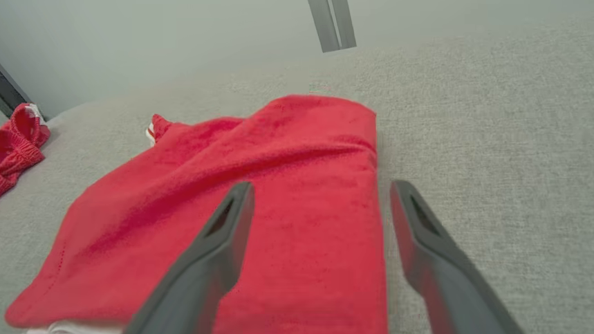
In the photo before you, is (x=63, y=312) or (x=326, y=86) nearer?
(x=63, y=312)

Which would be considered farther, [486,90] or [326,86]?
[326,86]

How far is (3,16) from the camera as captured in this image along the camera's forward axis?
912 mm

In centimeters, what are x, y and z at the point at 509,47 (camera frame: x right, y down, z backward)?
(18.9, -10.6, -29.4)

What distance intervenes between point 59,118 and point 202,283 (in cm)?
65.0

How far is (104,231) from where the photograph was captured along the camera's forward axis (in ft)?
0.673

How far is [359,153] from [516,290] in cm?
10.0

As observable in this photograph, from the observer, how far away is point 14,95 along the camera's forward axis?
1.079m

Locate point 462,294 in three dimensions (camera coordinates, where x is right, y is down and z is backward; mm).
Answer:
(34, 26, -68)

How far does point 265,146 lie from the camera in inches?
8.06

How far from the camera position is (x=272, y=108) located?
22.0 cm

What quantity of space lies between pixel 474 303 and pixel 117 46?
3.340 ft

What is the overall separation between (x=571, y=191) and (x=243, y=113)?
0.879ft

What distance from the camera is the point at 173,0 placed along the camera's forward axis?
760 millimetres

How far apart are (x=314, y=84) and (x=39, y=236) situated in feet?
0.946

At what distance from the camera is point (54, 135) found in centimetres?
50.6

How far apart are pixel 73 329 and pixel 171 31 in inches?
30.60

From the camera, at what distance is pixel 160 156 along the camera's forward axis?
0.760 feet

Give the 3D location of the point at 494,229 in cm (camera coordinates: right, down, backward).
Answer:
(10.1, 3.2, -17.1)

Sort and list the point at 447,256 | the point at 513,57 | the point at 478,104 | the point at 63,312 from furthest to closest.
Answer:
the point at 513,57
the point at 478,104
the point at 63,312
the point at 447,256

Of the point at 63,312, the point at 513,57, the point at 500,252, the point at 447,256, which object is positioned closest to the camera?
the point at 447,256

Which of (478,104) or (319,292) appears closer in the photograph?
(319,292)

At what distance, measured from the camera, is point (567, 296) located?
140 millimetres
